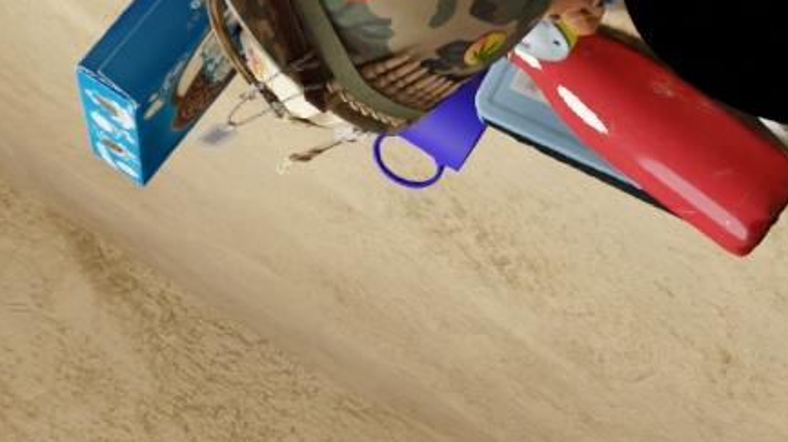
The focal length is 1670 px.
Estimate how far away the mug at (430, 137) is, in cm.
127.5
